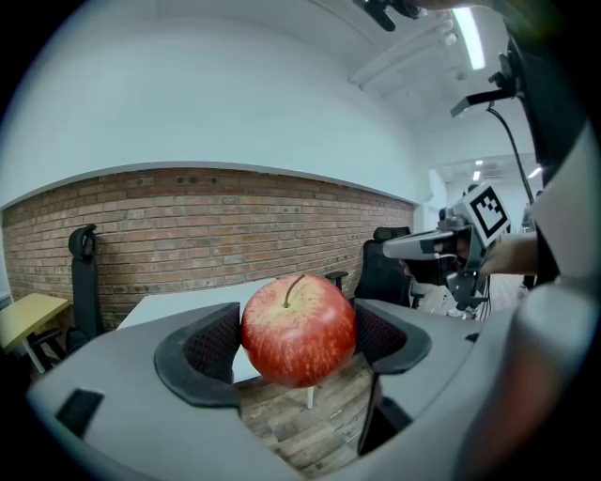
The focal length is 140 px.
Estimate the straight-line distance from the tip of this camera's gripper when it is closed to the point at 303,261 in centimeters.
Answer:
91.1

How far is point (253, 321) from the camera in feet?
0.220

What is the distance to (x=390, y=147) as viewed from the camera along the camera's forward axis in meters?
1.416

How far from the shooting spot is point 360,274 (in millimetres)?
1383

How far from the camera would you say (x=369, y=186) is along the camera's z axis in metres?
1.183

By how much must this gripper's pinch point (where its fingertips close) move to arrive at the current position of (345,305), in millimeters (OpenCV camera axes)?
(17, -15, -35)

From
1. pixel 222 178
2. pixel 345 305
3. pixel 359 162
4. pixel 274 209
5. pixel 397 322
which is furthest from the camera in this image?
pixel 359 162

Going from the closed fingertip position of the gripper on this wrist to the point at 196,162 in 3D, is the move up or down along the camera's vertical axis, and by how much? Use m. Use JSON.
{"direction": "up", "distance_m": 0.413}

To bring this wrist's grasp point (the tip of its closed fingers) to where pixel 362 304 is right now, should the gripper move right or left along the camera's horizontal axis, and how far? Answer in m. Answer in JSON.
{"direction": "right", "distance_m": 0.027}

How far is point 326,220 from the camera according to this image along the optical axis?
3.619 ft

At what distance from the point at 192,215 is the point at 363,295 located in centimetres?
138.4

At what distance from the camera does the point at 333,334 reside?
61 millimetres

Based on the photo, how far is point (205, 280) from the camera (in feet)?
2.244

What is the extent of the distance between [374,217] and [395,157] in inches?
36.44

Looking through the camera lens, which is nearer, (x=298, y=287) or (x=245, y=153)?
(x=298, y=287)

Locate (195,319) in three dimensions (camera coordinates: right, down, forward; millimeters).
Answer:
(-47, 37, 50)

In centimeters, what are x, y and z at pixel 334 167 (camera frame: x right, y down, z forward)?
(24.1, -51.2, 94.5)

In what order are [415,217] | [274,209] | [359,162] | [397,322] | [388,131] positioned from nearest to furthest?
1. [397,322]
2. [274,209]
3. [359,162]
4. [388,131]
5. [415,217]

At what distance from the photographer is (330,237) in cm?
113.2

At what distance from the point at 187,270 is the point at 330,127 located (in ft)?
4.393

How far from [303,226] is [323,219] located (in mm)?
191

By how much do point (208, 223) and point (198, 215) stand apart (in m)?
0.065

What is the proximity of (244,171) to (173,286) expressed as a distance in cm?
76.3

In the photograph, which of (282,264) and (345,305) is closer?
(345,305)

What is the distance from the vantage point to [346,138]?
1003 mm

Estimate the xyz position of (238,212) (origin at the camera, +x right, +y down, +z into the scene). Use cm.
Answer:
(-36.1, -14.8, 76.5)

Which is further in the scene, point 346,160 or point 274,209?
point 346,160
